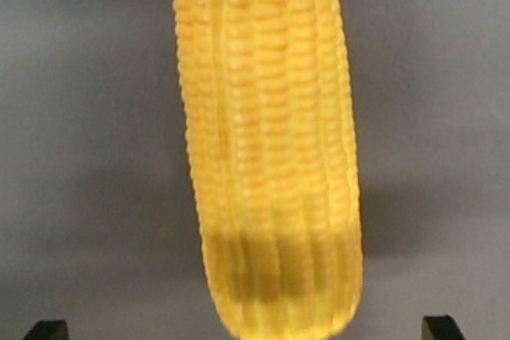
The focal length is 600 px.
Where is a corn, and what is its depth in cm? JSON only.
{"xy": [261, 75], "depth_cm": 15.5}
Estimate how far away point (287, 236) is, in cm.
17.0
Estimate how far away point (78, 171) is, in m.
0.211
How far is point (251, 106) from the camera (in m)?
0.158
